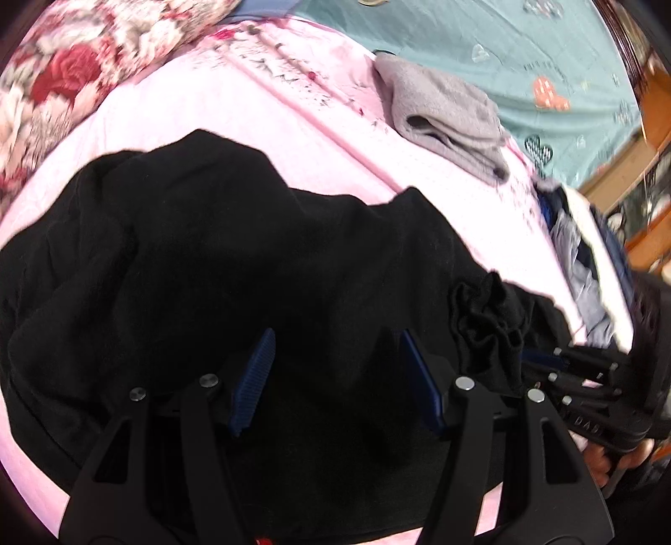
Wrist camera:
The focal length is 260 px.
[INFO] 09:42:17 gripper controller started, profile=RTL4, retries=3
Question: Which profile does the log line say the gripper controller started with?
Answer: RTL4

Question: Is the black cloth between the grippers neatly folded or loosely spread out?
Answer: loosely spread out

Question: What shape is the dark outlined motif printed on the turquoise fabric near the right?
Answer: It is heart-shaped.

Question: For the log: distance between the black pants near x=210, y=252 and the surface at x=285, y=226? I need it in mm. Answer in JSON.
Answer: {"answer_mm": 38}

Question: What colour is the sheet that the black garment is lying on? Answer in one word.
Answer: Pink

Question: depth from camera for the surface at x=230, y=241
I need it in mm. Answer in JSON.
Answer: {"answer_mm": 107}

